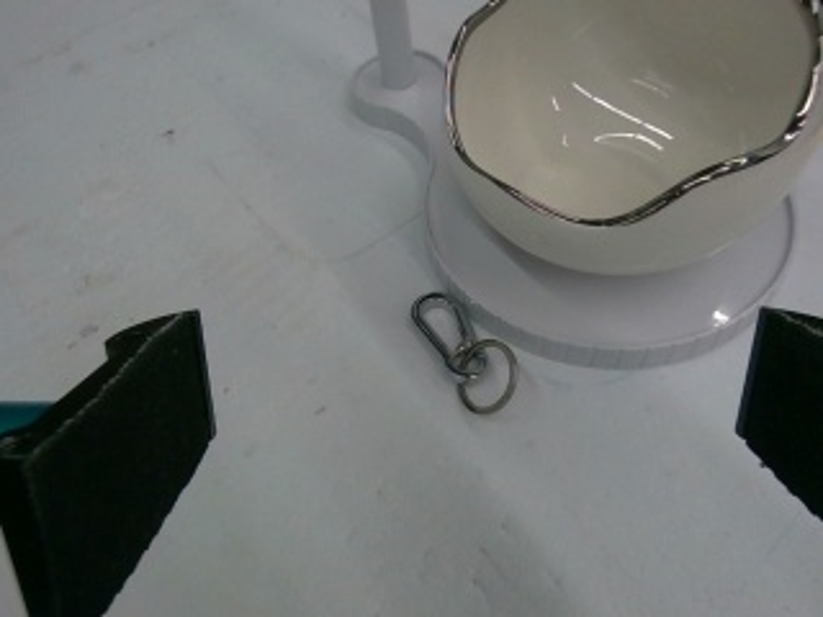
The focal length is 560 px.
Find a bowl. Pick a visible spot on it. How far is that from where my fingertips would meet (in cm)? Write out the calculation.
Where the fingertips would meet: at (457, 350), depth ≈ 11.2 cm
Bowl: at (636, 109), depth ≈ 24.6 cm
Forward = object depth - fingertip depth = 24.6 - 11.2 = 13.4 cm
Right of the fingertips ≈ 9.0 cm
Down from the fingertips ≈ -9.7 cm
Straight-line distance = √(forward² + right² + down²) = √(13.4² + 9.0² + (-9.7)²) = 18.8 cm
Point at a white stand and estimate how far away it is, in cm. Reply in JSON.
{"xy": [590, 320], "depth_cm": 22.6}
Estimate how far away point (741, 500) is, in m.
0.194
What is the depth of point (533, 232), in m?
0.197
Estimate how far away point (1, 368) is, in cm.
26.6
